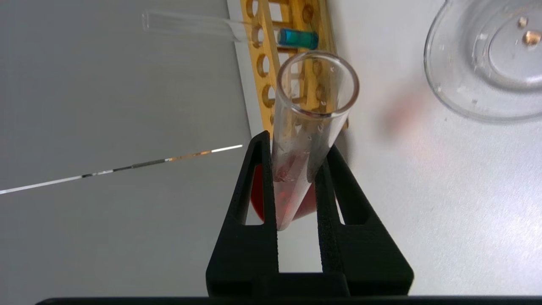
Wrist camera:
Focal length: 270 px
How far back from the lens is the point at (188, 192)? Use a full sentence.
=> The distance between the lens and the point at (188, 192) is 42.5 centimeters.
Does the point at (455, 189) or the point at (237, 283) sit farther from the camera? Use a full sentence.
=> Of the point at (455, 189) and the point at (237, 283), the more remote from the camera is the point at (455, 189).
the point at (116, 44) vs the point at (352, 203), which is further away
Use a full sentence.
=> Seen from the camera, of the point at (116, 44) and the point at (352, 203) the further one is the point at (116, 44).
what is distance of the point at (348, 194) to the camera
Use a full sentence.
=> The point at (348, 194) is at a depth of 9.5 centimeters.
